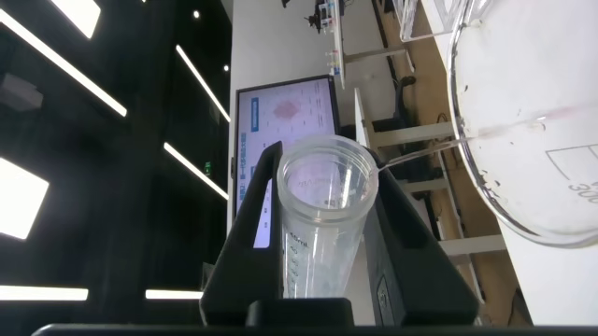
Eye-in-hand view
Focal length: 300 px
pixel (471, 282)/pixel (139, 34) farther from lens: Pixel (139, 34)
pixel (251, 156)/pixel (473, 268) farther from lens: Pixel (251, 156)
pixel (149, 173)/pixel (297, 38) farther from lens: Pixel (149, 173)
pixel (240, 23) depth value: 4.40 metres
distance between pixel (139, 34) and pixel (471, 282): 5.57 metres
